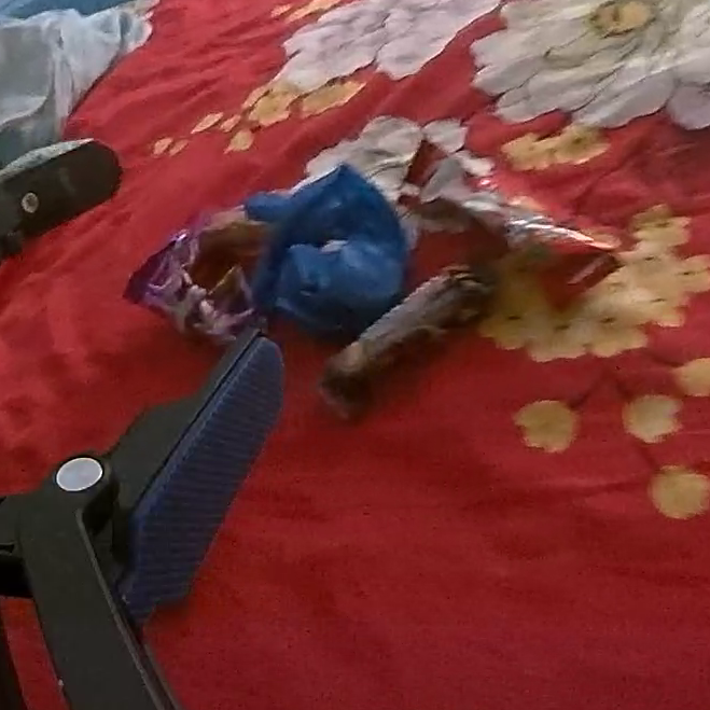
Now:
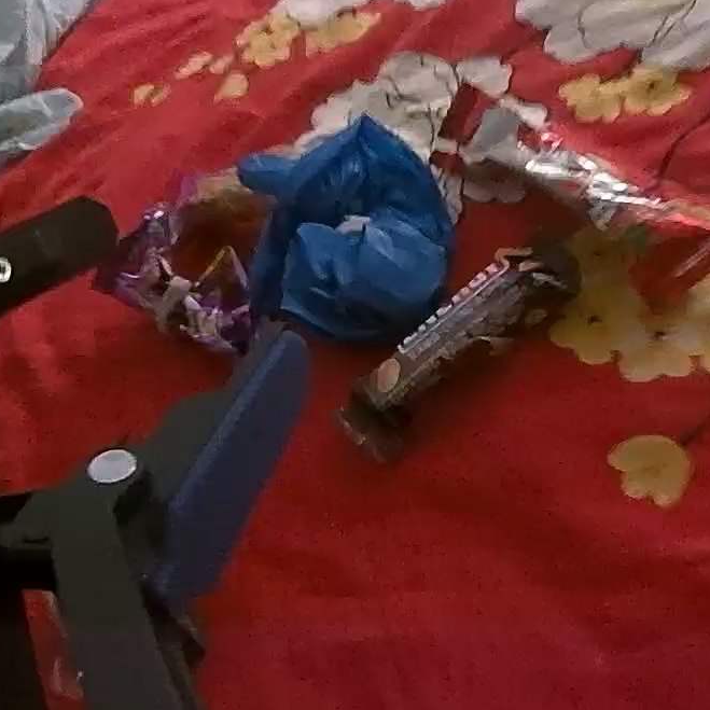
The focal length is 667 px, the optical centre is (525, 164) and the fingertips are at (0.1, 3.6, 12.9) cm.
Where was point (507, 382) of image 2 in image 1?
[444, 361]
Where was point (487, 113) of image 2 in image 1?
[439, 163]
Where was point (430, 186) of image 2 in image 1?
[392, 219]
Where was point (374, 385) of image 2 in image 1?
[343, 361]
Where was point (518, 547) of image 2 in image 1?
[443, 482]
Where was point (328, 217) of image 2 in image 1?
[313, 240]
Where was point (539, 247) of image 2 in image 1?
[474, 264]
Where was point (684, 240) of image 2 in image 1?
[579, 256]
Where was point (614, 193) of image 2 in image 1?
[528, 221]
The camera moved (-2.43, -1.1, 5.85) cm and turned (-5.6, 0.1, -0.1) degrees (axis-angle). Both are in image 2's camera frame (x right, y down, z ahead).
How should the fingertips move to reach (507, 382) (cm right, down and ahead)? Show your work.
Same point in image 1: (444, 361)
Lens distortion: small
Without the rotation = (444, 361) rotated by (5.6, -0.1, 0.1) degrees = (444, 292)
Shift in y = 292 - 382 = -90 px
Pixels from centre = 292 - 164 = 128 px
Depth = (focal length * move down - pixels from centre * move ahead) / shift = (667 * (-1.1) - 128 * 5.85) / (-90) = (-733.7 - 748.8) / (-90) = -1482.5 / (-90) = 16.5 cm
Right of the camera: about -0.5 cm
Down from the camera: about 5.6 cm
From the fingertips = (right, down, depth) - fingertips = (-0.5, 5.6, 16.5) - (0.1, 3.6, 12.9) = (-0.6, 2.0, 3.6) cm
Between the fingers? no
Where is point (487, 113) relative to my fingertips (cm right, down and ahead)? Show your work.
Same point in image 1: (439, 163)
Lens distortion: small
Without the rotation = (439, 163) rotated by (5.6, -0.1, 0.1) degrees = (437, 97)
Shift in x = 437 - 487 = -50 px
Pixels from centre = 437 - 525 = -88 px
Depth = (focal length * move right - pixels from centre * move ahead) / shift = (667 * (-2.43) - (-88) * 5.85) / (-50) = (-1620.81 - (-514.8)) / (-50) = -1106.01 / (-50) = 22.1 cm
Right of the camera = (x - centre x) * depth / focal length = (487 - 525) * 22.1 / 667 = -1.3 cm
Down from the camera = (y - centre y) * depth / focal length = (113 - 164) * 22.1 / 667 = -1.7 cm
From the fingertips = (right, down, depth) - fingertips = (-1.3, -1.7, 22.1) - (0.1, 3.6, 12.9) = (-1.4, -5.3, 9.2) cm
Between the fingers? no
